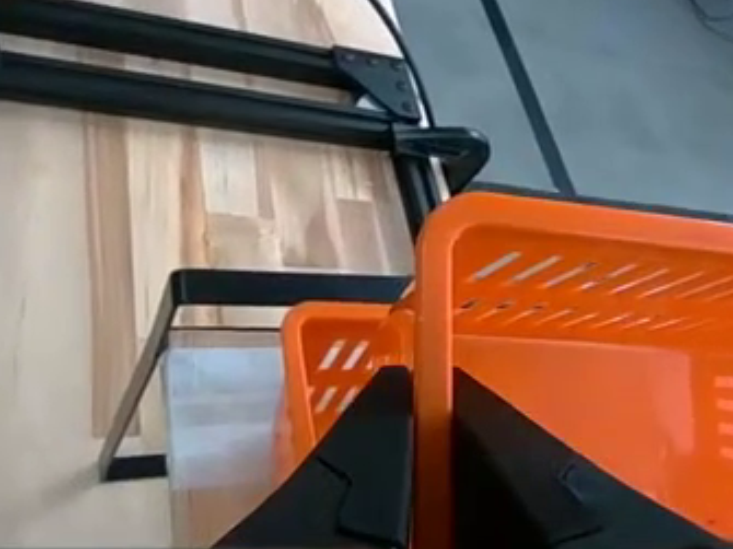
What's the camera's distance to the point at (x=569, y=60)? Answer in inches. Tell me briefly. Around 96.1 inches.
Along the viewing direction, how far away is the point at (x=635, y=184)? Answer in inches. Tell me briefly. 87.5 inches or so.
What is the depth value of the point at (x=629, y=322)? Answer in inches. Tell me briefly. 6.6 inches, roughly.
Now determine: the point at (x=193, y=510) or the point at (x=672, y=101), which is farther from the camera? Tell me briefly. The point at (x=672, y=101) lies farther out.
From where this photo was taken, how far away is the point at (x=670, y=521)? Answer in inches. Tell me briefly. 2.4 inches, roughly.
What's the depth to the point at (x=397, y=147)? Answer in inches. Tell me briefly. The depth is 19.9 inches.
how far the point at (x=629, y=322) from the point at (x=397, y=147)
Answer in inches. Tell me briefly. ~14.0 inches
